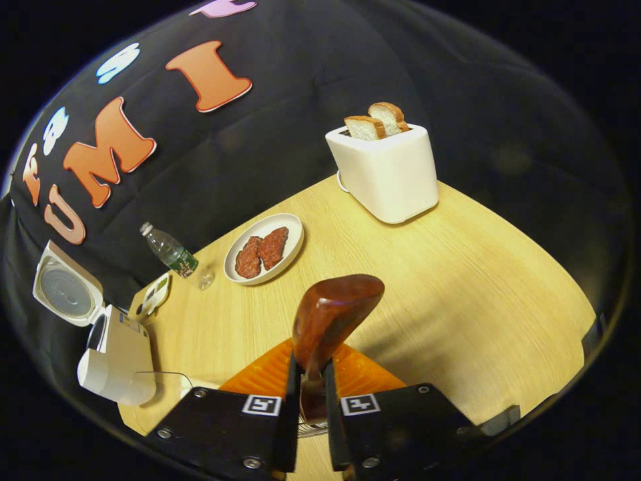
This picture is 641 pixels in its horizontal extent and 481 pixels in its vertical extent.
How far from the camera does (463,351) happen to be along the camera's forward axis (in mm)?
160

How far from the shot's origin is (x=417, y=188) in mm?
296

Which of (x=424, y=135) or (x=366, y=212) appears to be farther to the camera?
(x=366, y=212)

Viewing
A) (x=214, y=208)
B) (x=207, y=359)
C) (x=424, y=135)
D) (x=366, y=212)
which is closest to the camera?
(x=424, y=135)

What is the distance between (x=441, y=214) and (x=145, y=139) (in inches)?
29.67

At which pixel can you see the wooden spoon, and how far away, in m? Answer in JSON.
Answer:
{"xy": [334, 314], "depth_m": 0.075}

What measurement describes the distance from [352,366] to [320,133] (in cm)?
62.0

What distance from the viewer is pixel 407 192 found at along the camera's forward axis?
0.981 feet

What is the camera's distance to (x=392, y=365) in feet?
0.61

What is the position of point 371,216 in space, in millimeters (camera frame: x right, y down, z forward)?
(98, -51, 400)

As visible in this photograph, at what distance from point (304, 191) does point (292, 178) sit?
0.06 m

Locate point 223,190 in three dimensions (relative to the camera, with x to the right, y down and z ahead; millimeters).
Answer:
(-285, -169, 572)

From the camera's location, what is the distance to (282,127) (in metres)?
0.51

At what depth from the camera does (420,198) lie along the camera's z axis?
30.9 cm

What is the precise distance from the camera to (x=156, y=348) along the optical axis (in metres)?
0.36

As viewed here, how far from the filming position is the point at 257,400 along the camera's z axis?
60 millimetres

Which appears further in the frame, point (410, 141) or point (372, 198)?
point (372, 198)

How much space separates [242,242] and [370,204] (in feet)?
1.05
